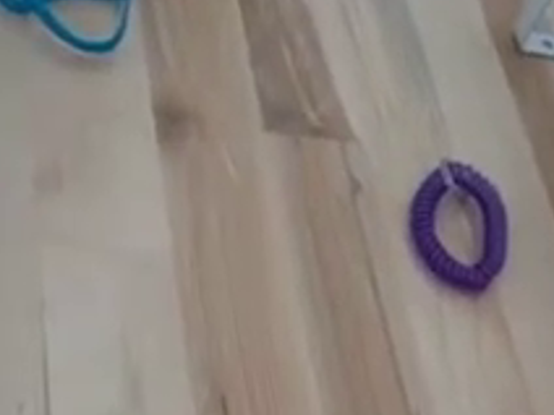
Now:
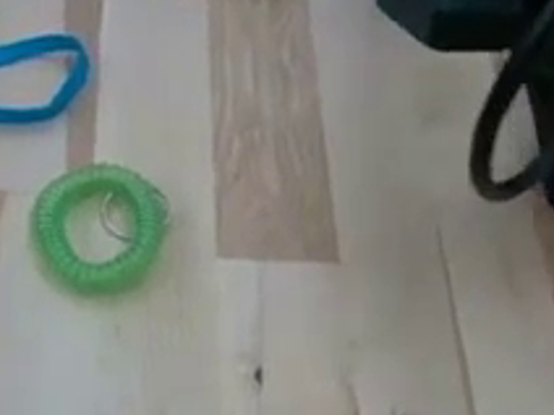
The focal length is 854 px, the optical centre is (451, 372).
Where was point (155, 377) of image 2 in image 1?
out of view
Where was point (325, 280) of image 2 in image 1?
out of view
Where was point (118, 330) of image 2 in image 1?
out of view
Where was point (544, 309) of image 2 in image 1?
out of view
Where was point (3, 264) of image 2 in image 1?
out of view
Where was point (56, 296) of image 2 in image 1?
out of view
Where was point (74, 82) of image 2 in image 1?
out of view
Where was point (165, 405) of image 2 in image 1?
out of view
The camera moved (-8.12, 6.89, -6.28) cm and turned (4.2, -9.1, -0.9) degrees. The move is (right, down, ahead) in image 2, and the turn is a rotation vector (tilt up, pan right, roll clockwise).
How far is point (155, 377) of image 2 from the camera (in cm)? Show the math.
Match in image 1: out of view, so can't triangulate
Depth ≈ 28.3 cm
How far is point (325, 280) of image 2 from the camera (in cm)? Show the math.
Match in image 1: out of view, so can't triangulate
Depth ≈ 32.2 cm
